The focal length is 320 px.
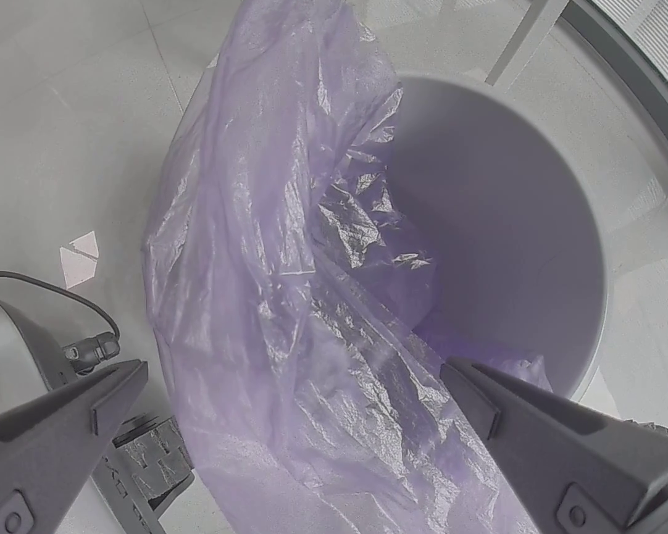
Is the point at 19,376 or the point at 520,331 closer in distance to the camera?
the point at 19,376

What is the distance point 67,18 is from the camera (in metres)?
0.436

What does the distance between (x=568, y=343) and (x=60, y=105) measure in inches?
28.76

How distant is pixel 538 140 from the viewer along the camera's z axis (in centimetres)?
18.2

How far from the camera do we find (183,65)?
1.413ft

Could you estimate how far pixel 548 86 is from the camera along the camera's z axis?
1.640ft

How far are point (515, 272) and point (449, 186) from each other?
8.5cm

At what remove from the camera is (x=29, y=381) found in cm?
13.7

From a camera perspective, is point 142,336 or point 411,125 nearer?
point 411,125

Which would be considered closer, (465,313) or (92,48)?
(465,313)

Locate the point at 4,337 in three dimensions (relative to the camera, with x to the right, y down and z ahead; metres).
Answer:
(-0.199, 0.055, 0.138)

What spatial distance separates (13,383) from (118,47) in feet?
2.007

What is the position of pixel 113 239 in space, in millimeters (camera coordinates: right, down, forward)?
(-292, -27, 367)

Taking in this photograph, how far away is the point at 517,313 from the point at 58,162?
616 mm

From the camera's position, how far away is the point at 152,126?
404 millimetres

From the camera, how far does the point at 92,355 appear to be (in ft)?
0.803

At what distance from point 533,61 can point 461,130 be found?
0.529m

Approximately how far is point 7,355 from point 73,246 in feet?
0.954

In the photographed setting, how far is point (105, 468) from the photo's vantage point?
0.500 feet

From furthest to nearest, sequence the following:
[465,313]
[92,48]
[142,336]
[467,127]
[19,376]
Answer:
[92,48] → [142,336] → [465,313] → [467,127] → [19,376]

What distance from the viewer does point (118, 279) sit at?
36.0 cm

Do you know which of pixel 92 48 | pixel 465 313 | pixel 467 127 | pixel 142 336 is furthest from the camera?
pixel 92 48

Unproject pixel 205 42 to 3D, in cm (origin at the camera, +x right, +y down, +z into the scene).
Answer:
(-22.0, -38.9, 44.5)
